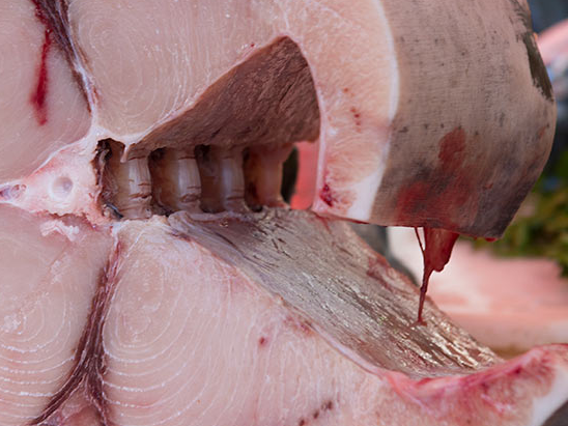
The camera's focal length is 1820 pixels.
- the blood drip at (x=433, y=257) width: 14 mm.
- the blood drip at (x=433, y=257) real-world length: 47 mm.
